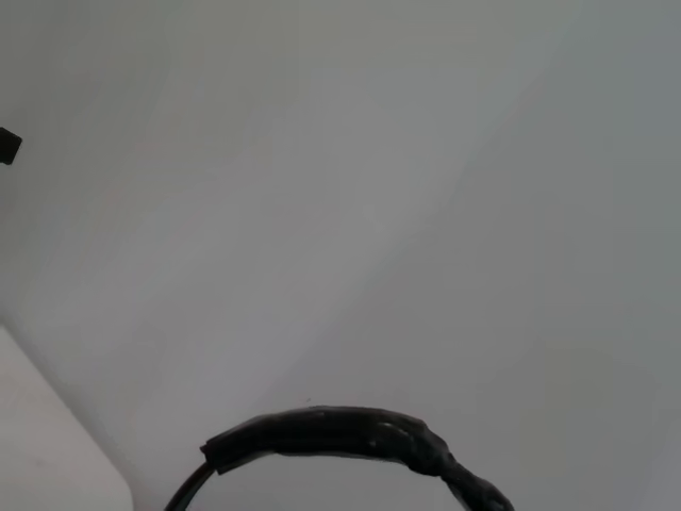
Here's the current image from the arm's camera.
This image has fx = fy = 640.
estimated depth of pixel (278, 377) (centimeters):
49
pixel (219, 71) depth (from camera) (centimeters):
61
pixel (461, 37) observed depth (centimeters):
50
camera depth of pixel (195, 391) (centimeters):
52
